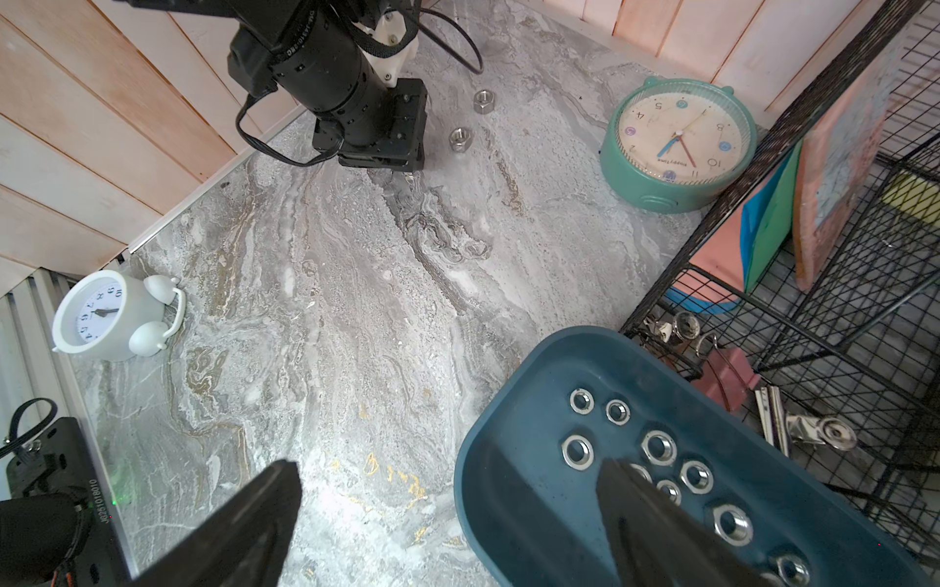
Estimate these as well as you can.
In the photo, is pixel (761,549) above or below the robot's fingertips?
below
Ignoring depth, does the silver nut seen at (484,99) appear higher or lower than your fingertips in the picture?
higher
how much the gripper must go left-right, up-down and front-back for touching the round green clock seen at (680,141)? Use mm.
right by 215, up by 66 and forward by 278
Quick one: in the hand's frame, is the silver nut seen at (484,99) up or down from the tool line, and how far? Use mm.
up by 103
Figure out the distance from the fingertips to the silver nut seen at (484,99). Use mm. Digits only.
419
